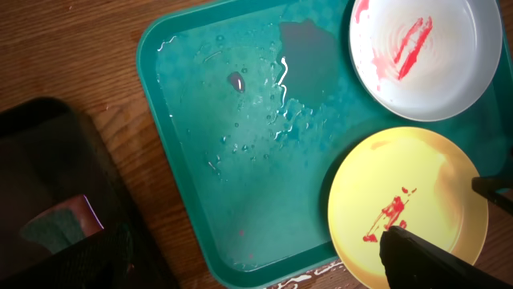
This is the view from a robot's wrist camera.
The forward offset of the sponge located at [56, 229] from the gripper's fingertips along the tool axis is 11 centimetres.
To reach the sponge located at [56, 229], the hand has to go left.
